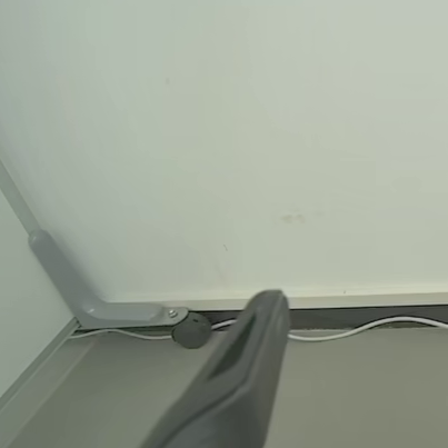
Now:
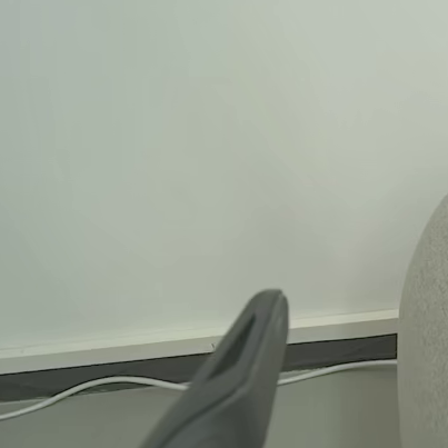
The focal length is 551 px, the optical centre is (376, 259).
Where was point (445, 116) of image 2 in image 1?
out of view
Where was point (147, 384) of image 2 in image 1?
[426, 323]
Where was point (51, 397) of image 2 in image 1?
[355, 328]
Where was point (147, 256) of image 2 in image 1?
[443, 227]
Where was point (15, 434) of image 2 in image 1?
[336, 350]
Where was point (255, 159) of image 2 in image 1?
out of view
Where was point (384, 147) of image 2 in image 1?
out of view
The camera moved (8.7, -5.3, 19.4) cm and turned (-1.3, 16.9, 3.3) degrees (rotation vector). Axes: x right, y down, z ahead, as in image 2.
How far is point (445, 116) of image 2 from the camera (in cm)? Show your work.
In image 1: out of view, so can't triangulate
Depth by eye ≈ 45.8 cm
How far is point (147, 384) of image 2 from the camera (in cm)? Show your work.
In image 1: (426, 323)
Lens distortion: small
Without the rotation = (426, 323) rotated by (1.3, -16.9, -3.3) degrees = (265, 313)
Disparity in x = 265 − 147 = 118 px
Pixels from centre = 265 − 376 = -111 px
Depth = (focal length × move right − pixels from centre × move ahead) / disparity = (551 × 8.7 − (-111) × 19.4) / 118 = (4793.7 − (-2153.4)) / 118 = 6947.1 / 118 = 58.9 cm
